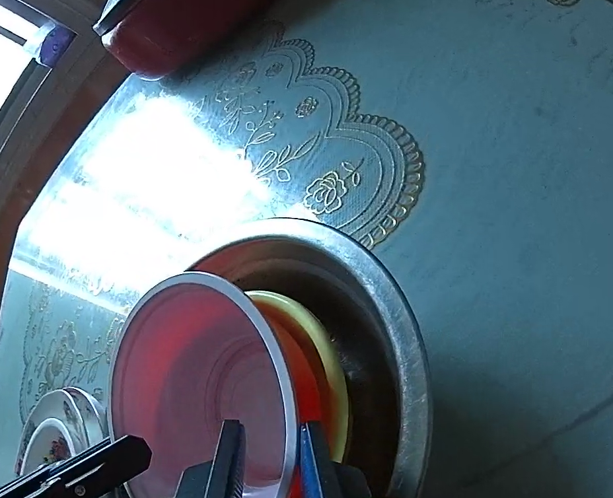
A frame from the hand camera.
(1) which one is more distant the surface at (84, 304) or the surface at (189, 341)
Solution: The surface at (84, 304)
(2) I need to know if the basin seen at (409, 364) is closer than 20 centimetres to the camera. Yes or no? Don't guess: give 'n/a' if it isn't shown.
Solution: Yes
